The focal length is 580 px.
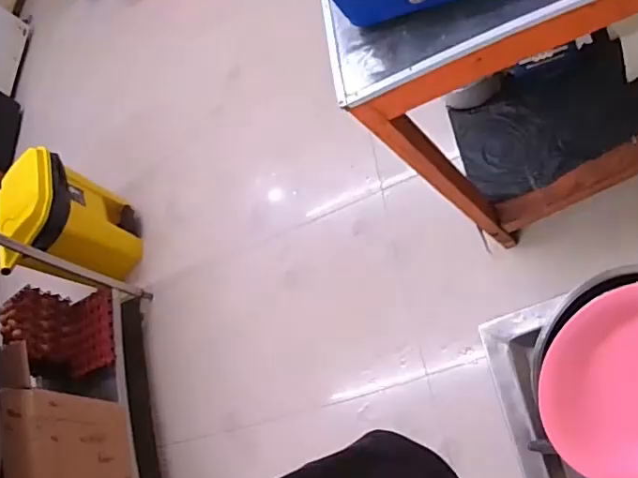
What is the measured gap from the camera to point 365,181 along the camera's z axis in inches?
75.71

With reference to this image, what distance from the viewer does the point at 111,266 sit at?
7.414 feet

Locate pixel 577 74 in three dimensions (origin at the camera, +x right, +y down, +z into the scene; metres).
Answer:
(0.673, -0.441, 1.377)

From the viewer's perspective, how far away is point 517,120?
4.796ft

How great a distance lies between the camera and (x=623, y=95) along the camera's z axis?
4.332ft

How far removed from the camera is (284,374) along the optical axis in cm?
186.4

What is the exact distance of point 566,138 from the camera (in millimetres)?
1414

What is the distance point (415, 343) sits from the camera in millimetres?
1629

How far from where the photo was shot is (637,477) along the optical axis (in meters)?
0.432

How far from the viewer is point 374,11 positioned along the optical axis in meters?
0.842
